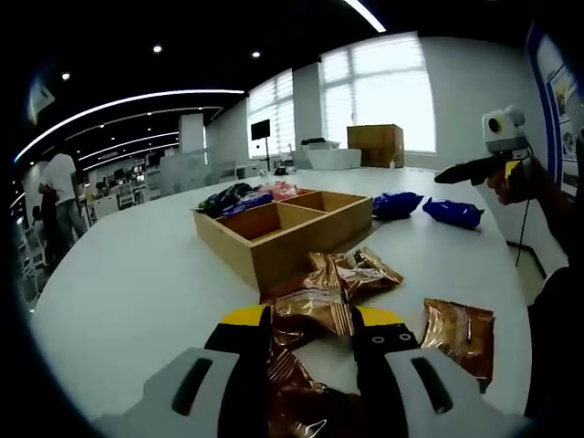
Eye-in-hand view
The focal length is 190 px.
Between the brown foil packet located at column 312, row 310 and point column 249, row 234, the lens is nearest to the brown foil packet located at column 312, row 310.
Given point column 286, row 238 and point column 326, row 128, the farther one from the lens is point column 326, row 128.
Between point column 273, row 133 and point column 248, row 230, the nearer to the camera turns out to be point column 248, row 230.
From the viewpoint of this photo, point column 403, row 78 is 1.754 meters away.
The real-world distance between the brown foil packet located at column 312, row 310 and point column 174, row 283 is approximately 0.157 meters.
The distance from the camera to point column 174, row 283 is 0.163 meters.
